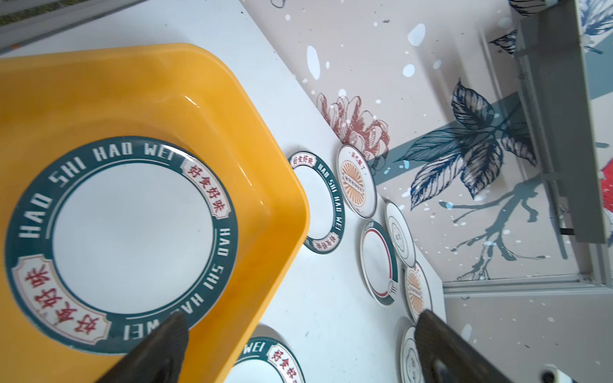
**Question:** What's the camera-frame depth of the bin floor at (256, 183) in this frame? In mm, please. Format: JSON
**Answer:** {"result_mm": 341}

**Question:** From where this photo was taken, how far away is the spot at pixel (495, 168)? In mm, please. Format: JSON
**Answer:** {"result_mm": 594}

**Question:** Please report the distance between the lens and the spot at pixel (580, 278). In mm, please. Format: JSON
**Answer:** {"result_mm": 743}

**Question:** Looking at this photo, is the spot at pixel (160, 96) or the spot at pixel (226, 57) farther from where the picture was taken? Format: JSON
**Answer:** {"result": "spot at pixel (226, 57)"}

